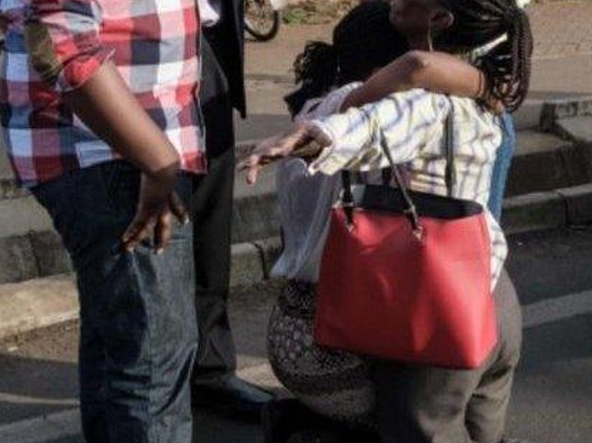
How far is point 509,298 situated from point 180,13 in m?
1.06

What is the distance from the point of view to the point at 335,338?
3405mm

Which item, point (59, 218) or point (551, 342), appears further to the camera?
point (551, 342)

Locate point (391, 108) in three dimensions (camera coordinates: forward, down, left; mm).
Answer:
(3292, -238, -201)

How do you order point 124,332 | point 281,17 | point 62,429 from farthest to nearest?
1. point 281,17
2. point 62,429
3. point 124,332

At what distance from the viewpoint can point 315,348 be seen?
11.8ft

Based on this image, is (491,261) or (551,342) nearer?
(491,261)

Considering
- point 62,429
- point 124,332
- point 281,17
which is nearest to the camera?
point 124,332

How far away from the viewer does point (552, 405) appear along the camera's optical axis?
4389 millimetres

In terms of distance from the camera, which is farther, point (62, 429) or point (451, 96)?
point (62, 429)

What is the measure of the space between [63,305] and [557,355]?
159 cm

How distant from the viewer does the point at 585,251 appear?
5897 millimetres

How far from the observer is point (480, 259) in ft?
10.9

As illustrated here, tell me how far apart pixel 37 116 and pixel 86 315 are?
1.65 ft

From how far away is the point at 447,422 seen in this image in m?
3.49

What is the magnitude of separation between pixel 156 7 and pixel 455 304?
87 centimetres

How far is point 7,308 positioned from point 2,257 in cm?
34

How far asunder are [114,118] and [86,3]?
0.22 meters

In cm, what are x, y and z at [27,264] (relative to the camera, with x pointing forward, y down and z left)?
(536, 14, 90)

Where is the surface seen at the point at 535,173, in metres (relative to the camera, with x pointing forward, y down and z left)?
(6.56, -0.20, -1.01)

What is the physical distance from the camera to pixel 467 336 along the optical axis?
3290mm

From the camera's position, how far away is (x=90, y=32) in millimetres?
2843

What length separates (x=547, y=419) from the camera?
14.1ft
